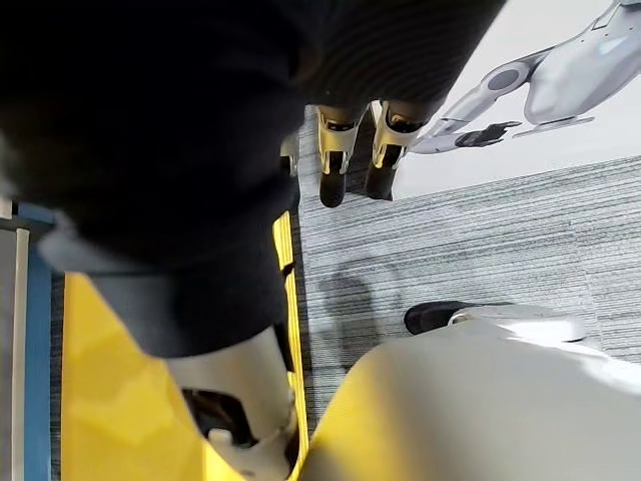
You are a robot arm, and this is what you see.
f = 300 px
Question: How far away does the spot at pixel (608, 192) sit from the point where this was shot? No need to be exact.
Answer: Approximately 46 centimetres.

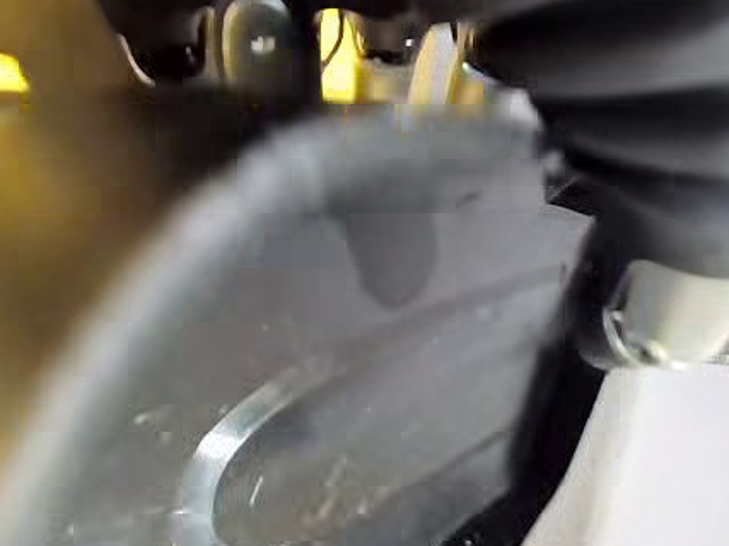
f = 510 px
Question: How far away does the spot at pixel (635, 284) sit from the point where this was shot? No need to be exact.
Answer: Approximately 8 centimetres.

